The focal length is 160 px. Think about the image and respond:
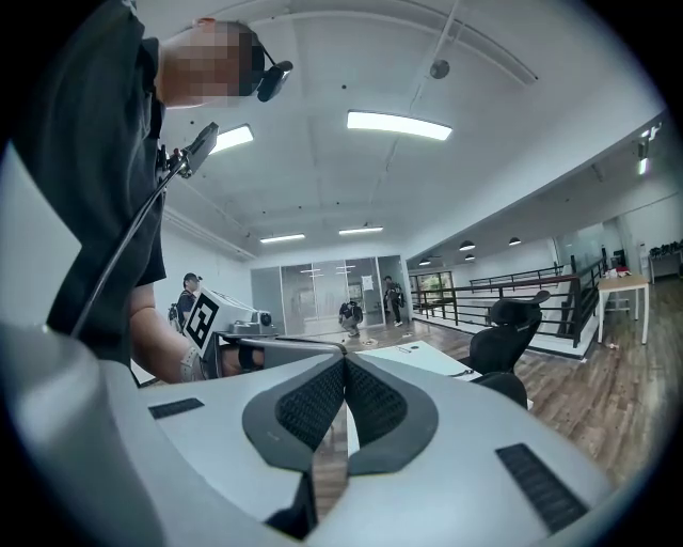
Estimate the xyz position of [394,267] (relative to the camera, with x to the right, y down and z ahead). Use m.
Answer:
(1.677, -0.174, 5.426)

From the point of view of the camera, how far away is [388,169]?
308.3 cm

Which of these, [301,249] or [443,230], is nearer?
[443,230]

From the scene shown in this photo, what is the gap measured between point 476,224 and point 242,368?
12.050ft

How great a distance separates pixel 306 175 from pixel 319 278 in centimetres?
307.2

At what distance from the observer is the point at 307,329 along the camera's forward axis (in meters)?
4.927

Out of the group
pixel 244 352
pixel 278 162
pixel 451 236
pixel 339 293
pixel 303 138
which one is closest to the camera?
pixel 244 352

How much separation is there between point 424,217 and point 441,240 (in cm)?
99.2

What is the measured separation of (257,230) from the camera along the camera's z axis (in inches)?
187.97

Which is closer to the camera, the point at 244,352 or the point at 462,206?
the point at 244,352

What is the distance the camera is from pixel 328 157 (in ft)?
8.715

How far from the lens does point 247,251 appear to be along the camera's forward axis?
433.1 centimetres

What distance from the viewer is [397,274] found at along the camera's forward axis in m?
5.400

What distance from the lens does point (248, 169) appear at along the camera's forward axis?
8.253 ft

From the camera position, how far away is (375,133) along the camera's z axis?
2183 mm

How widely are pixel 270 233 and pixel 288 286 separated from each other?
6.377 feet

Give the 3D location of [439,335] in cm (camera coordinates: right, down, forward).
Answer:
(202.6, 137.8, 307.7)
